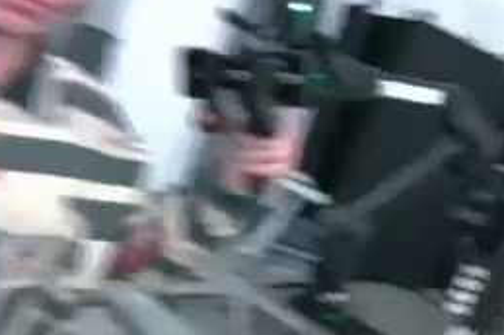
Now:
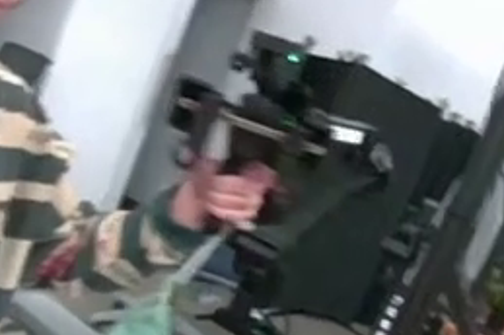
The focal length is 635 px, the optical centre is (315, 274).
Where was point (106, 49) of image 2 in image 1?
[171, 22]
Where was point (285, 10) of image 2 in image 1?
out of view
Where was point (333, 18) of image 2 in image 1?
out of view
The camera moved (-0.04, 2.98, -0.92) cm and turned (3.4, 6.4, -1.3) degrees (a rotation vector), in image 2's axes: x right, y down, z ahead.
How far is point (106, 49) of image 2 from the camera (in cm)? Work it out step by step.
Match in image 1: (171, 22)
Lens distortion: small
Without the rotation = (171, 22) rotated by (-3.4, -6.4, 1.3) degrees = (104, 54)
Parallax in y = 54 - 49 = 5 px, too small to triangulate
Depth by eye ≈ 393.0 cm
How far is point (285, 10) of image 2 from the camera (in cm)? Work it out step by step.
Match in image 1: out of view, so can't triangulate
Depth by eye ≈ 469.7 cm
